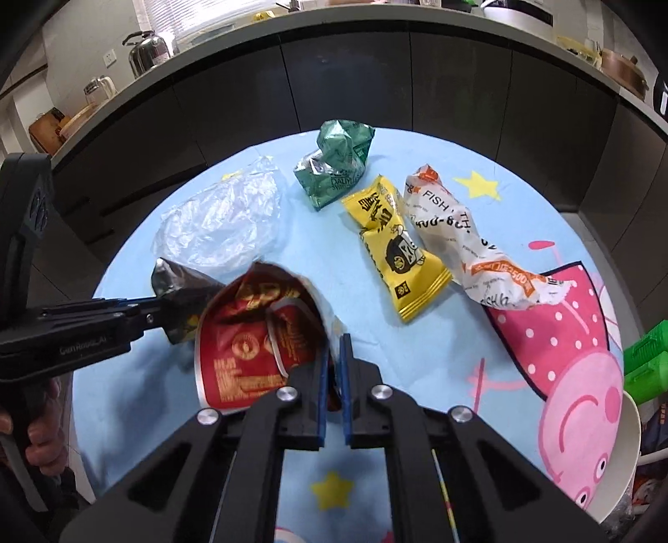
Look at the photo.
Weighing the surface at (x=342, y=203) against the surface at (x=211, y=137) for camera distance, the nearer is the surface at (x=342, y=203).
Of the surface at (x=219, y=166) and the surface at (x=349, y=165), the more distant from the viewpoint is the surface at (x=219, y=166).
The surface at (x=190, y=377) sits 15.3 centimeters from the camera.
The scene depth at the surface at (x=406, y=332) is 15.2 centimeters.
